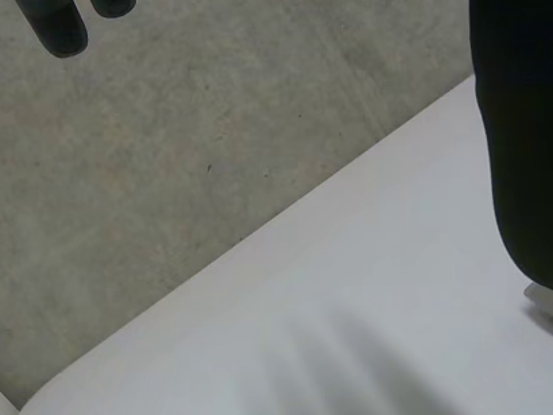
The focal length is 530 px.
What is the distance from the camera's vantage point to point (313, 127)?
67.1 cm

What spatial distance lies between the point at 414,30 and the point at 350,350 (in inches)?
19.14

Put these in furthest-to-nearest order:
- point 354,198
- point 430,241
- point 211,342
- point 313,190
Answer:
point 313,190 → point 354,198 → point 211,342 → point 430,241

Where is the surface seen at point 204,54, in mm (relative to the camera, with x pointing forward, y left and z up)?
(626, 86, 184)

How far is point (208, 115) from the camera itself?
2.101 ft

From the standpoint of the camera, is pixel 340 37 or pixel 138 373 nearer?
pixel 138 373

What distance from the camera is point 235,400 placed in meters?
0.366

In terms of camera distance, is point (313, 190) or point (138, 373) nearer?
point (138, 373)

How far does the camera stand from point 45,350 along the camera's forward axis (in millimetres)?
651

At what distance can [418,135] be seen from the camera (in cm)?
62.0

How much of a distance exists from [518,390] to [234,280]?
1.191ft

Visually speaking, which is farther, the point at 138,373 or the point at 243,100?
the point at 243,100

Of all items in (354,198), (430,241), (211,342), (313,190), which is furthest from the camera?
(313,190)

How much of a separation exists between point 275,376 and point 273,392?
0.016 meters

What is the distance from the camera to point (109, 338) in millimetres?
659

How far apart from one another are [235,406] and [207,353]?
0.327 feet

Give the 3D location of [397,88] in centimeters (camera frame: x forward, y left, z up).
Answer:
(68.6, -15.8, 15.7)

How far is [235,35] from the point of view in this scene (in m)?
0.630

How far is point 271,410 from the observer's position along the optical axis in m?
0.331

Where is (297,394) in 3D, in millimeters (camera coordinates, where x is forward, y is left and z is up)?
(331, -13, -115)

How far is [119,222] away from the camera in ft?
2.105

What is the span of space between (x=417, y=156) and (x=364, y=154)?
0.127 metres

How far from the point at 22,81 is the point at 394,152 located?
0.432m
